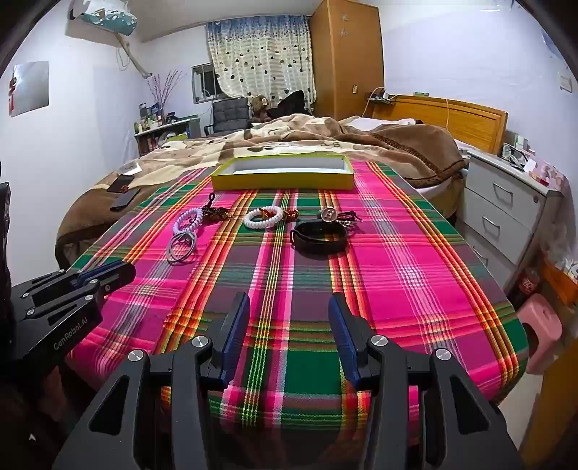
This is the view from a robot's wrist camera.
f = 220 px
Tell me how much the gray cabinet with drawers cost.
The photo doesn't show what the gray cabinet cost, so I can't tell.
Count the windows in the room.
There is one window in view.
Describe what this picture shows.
A bedroom with a plaid-covered surface in front holding a shallow yellow-sided box and several small bands and clips, with black gripper fingers at the near edge, a bed with brown bedding behind, and a gray cabinet to the right.
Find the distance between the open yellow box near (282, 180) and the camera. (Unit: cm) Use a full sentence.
The camera is separated from the open yellow box near (282, 180) by 40.5 centimetres.
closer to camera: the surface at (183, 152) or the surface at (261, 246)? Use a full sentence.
Looking at the surface at (183, 152) and the surface at (261, 246), the camera sits closer to the surface at (261, 246).
